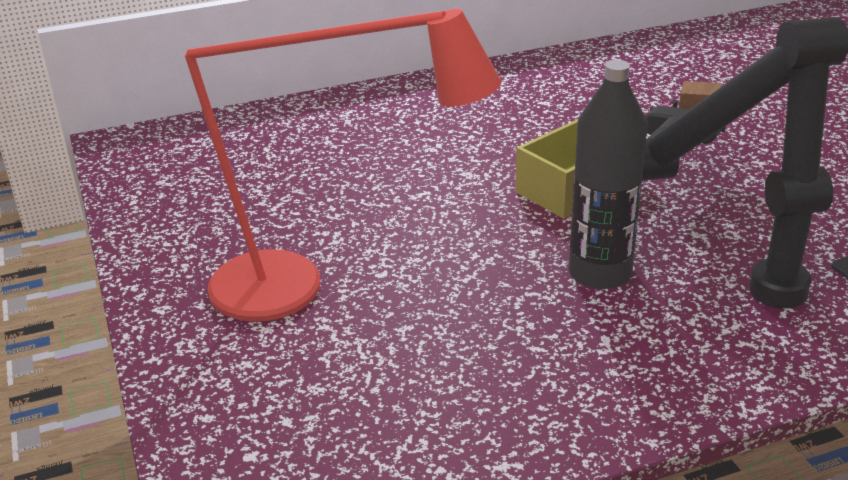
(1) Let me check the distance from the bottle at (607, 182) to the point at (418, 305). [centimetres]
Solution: About 30 centimeters.
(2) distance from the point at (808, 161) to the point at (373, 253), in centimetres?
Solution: About 60 centimeters.
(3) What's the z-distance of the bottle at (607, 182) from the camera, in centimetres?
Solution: About 133 centimeters.
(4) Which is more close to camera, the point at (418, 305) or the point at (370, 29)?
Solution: The point at (370, 29).
